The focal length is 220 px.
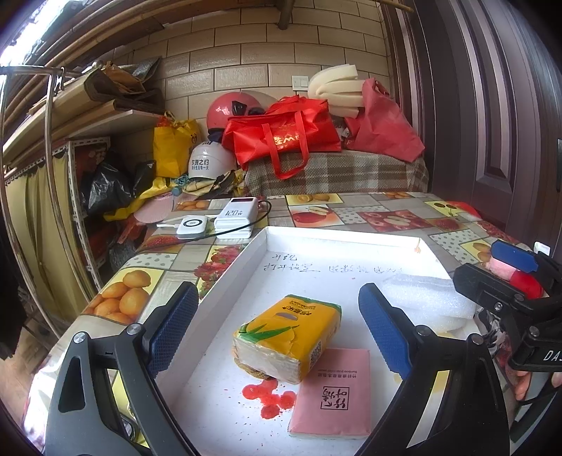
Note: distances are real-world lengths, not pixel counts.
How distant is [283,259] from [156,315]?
24.8cm

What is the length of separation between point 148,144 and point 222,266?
962mm

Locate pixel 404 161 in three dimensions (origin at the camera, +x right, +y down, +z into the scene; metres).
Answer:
(0.473, -0.254, 0.683)

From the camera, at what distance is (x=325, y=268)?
0.292m

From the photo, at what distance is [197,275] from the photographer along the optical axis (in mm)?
287

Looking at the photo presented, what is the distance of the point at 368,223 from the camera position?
0.432 m

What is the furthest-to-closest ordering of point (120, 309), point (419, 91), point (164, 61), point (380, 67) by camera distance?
1. point (380, 67)
2. point (164, 61)
3. point (419, 91)
4. point (120, 309)

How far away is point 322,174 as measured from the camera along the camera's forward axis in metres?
0.739

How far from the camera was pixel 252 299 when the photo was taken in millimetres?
239

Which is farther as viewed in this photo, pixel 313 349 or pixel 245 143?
pixel 245 143

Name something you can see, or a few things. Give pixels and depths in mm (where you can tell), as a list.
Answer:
- white power bank (235, 218): 390 mm
- dark door (492, 123)
- pink tissue pack (334, 393): 105 mm
- white shallow tray (260, 246): 311 mm
- yellow tissue pack (288, 337): 123 mm

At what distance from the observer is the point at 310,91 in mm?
725

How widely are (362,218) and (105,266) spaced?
1.090 metres

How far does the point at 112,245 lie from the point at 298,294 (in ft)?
2.970

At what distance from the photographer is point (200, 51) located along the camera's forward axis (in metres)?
0.783

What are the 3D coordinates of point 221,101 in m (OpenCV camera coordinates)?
(-0.226, -0.515, 0.742)

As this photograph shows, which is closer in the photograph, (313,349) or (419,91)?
(313,349)

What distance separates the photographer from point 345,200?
0.595m
